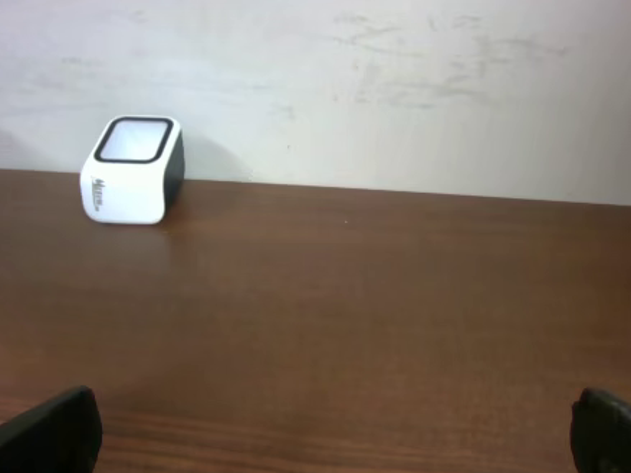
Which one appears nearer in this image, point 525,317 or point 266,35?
point 525,317

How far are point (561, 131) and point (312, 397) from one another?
458mm

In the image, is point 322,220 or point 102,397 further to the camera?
point 322,220

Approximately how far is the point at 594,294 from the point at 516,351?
0.433ft

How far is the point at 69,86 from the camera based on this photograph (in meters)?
0.60

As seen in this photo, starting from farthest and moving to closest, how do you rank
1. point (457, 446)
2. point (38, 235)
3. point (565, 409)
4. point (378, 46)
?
1. point (378, 46)
2. point (38, 235)
3. point (565, 409)
4. point (457, 446)

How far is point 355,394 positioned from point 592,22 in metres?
0.48

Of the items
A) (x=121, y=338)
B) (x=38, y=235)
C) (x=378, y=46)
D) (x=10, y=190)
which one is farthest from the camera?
(x=10, y=190)

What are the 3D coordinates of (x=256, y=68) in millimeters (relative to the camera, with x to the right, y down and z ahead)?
(-70, -202, 565)

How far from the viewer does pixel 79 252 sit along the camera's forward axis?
1.552 feet

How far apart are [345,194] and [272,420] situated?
36.2cm

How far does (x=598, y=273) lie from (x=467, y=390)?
235mm

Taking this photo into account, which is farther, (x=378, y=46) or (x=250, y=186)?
(x=250, y=186)

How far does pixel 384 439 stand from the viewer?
0.28m

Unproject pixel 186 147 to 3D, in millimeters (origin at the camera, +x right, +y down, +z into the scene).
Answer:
(-170, -118, 622)

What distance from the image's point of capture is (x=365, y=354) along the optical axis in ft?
1.15

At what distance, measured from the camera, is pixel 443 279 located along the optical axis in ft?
1.45

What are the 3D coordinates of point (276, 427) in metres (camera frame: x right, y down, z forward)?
(-0.024, 0.120, 0.292)

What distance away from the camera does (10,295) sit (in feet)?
1.34

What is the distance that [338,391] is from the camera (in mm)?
318

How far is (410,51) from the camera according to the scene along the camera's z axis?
21.11 inches

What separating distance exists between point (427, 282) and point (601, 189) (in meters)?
0.32

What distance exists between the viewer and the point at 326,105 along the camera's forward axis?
0.58m
